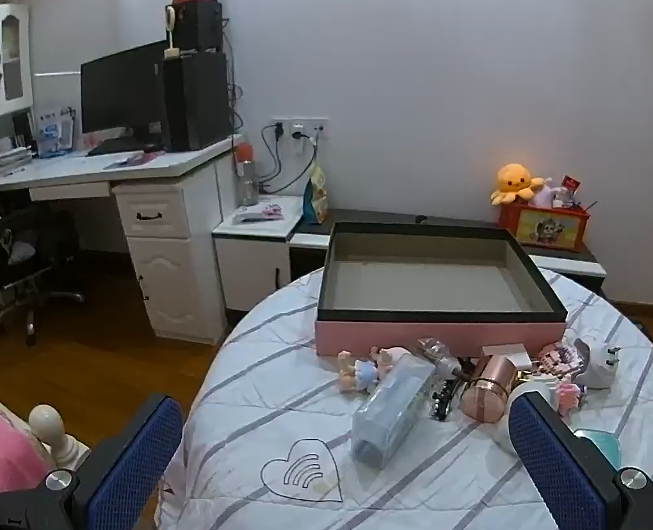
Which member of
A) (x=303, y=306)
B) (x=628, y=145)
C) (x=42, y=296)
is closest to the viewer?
(x=303, y=306)

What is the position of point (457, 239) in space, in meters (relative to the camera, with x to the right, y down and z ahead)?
(0.203, -0.041, 0.591)

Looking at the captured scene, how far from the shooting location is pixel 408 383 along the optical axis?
12.00 inches

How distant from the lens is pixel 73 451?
1.790 ft

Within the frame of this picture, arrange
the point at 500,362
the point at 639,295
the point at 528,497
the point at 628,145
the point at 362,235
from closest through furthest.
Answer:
the point at 528,497 → the point at 500,362 → the point at 362,235 → the point at 628,145 → the point at 639,295

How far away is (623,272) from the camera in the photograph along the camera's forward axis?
1508 millimetres

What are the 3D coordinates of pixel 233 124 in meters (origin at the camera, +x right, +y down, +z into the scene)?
(-0.406, -0.611, 1.608)

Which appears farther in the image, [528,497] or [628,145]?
[628,145]

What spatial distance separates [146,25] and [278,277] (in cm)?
135.8

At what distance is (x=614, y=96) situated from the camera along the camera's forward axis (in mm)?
1195

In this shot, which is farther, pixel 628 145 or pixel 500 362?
pixel 628 145

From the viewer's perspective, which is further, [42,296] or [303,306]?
[42,296]

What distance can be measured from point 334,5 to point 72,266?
80.13 inches

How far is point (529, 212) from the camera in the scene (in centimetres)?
130.9

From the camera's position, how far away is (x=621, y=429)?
28.5 cm

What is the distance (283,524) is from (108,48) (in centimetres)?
211.9

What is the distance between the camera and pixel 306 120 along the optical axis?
61.09 inches

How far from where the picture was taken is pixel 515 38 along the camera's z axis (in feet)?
3.983

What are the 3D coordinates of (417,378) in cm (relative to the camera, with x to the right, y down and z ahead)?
(7.5, 9.3, 30.9)

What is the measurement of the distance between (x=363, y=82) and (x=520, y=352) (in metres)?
1.336

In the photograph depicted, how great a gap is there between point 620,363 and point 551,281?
0.193 m

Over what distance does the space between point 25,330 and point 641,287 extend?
3105mm

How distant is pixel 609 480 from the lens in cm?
5.8
